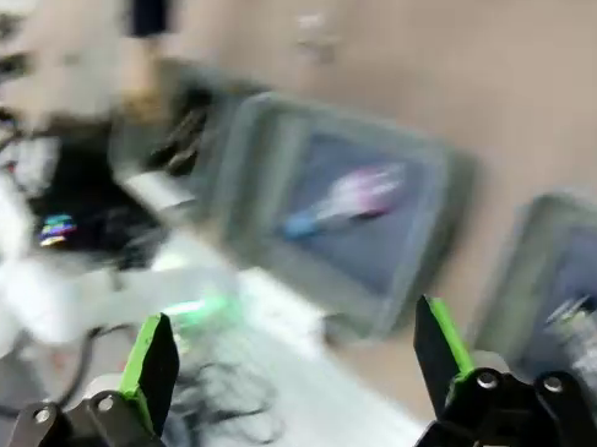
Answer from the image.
If I'm looking through this camera, how far away is the spot at pixel (590, 308) (meters)? Leave out the unit. 0.349
Quick check: how far is the spot at pixel (497, 262) from the spot at pixel (412, 221) (meters)? Leave out the unit. 0.112
How far does the spot at pixel (514, 96) lie from the point of view of this shot (meters)? Leave out the unit. 0.449
